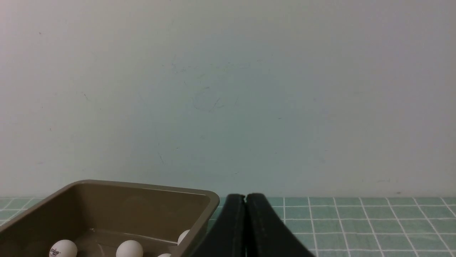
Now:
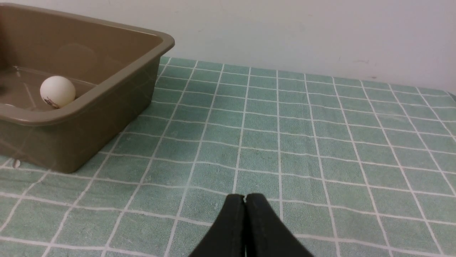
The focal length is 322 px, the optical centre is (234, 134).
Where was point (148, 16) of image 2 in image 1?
[193, 168]
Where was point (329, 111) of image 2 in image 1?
[362, 237]
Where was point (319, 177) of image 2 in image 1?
out of view
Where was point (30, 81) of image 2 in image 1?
[103, 242]
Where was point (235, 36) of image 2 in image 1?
[267, 174]
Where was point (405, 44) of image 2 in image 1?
[418, 163]
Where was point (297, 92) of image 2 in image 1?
[330, 220]
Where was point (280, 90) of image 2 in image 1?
[314, 220]
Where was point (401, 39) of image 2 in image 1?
[414, 160]
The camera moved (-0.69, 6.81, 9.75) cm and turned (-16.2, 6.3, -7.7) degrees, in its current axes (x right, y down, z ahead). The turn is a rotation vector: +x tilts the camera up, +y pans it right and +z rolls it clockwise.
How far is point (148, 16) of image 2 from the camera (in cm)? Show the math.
Match in image 1: (193, 168)
Lens distortion: small
With the camera's turn undone = (193, 168) rotated by (16.2, -6.3, 7.7) degrees = (157, 68)
Shift in y = 68 − 16 = 52 px
Pixels from centre = 68 − 134 = -66 px
Depth = (focal length × move down − pixels from centre × move ahead) / shift = (322 × 6.81 − (-66) × 9.75) / 52 = (2192.82 − (-643.5)) / 52 = 2836.32 / 52 = 54.5 cm
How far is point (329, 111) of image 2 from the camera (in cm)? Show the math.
Match in image 1: (362, 237)
Lens distortion: small
With the camera's turn undone = (362, 237) rotated by (16.2, -6.3, 7.7) degrees = (309, 153)
Shift in y = 153 − 111 = 42 px
Pixels from centre = 153 − 134 = 19 px
Depth = (focal length × move down − pixels from centre × move ahead) / shift = (322 × 6.81 − 19 × 9.75) / 42 = (2192.82 − 185.25) / 42 = 2007.57 / 42 = 47.8 cm
